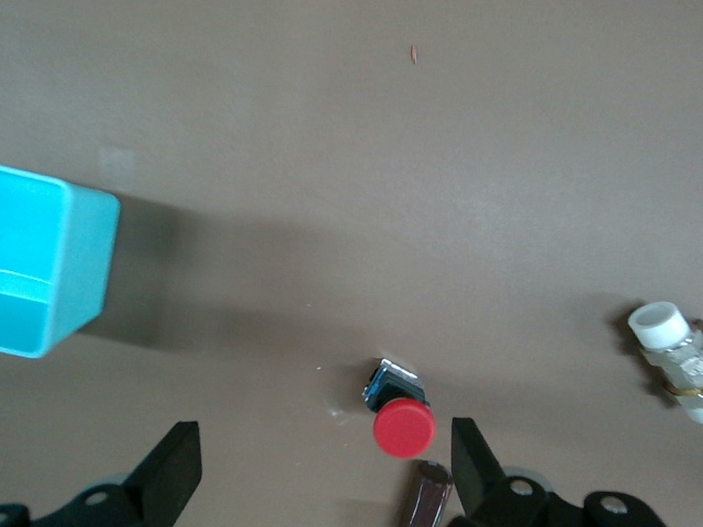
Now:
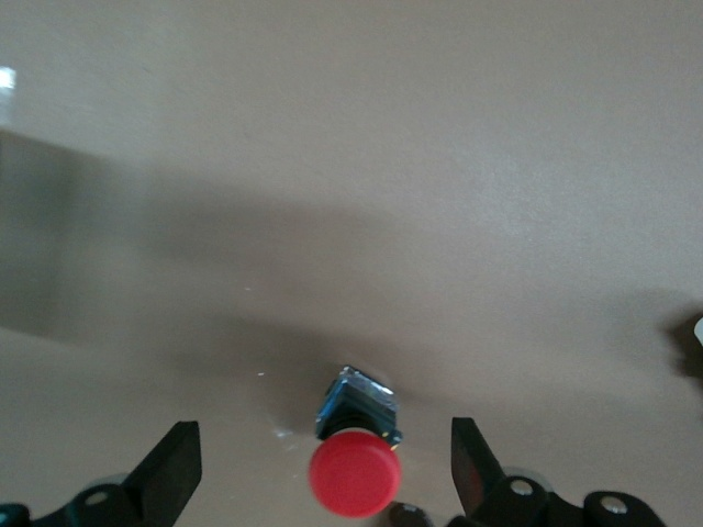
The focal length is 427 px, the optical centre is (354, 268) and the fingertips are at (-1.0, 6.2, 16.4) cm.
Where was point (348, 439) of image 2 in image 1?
[398, 405]
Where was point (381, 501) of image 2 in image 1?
[424, 444]
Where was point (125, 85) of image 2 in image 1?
[216, 159]
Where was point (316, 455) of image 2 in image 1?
[377, 416]
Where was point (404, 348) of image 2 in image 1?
[424, 343]
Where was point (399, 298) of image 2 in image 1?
[419, 306]
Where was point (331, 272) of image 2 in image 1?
[369, 290]
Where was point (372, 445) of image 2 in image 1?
[415, 407]
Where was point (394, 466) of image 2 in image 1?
[431, 420]
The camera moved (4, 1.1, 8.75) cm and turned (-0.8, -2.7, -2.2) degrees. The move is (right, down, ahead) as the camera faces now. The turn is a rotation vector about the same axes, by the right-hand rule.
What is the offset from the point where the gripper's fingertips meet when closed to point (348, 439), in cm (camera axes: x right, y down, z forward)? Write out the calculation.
Same point in image 1: (398, 405)
Lens distortion: small
Corrected for the turn = (398, 405) rotated by (0.8, 2.7, 2.2) degrees = (413, 401)
Parallax in x = 413 - 348 = 65 px
Pixels from centre = 413 - 354 = 59 px
Depth = (focal length * move right - pixels from centre * move ahead) / parallax = (427 * 4 - 59 * 8.75) / 65 = (1708 - 516.25) / 65 = 1191.75 / 65 = 18.3 cm
Right of the camera = (x - centre x) * depth / focal length = (348 - 354) * 18.3 / 427 = -0.3 cm
Down from the camera = (y - centre y) * depth / focal length = (439 - 268) * 18.3 / 427 = 7.3 cm
Offset = (right, down, depth) - fingertips = (-0.3, 7.3, 18.3) - (-1.0, 6.2, 16.4) = (0.7, 1.1, 1.9) cm
If I closed now, would that point be between the fingertips? no
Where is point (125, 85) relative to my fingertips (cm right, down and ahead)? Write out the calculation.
Same point in image 1: (216, 159)
Lens distortion: small
Corrected for the turn = (216, 159) rotated by (0.8, 2.7, 2.2) degrees = (242, 149)
Parallax in x = 242 - 125 = 117 px
Pixels from centre = 242 - 354 = -112 px
Depth = (focal length * move right - pixels from centre * move ahead) / parallax = (427 * 4 - (-112) * 8.75) / 117 = (1708 - (-980)) / 117 = 2688 / 117 = 23.0 cm
Right of the camera ≈ -12.5 cm
Down from the camera ≈ -10.0 cm
Offset = (right, down, depth) - fingertips = (-12.5, -10.0, 23.0) - (-1.0, 6.2, 16.4) = (-11.5, -16.2, 6.6) cm
If I closed now, would that point be between the fingertips? no
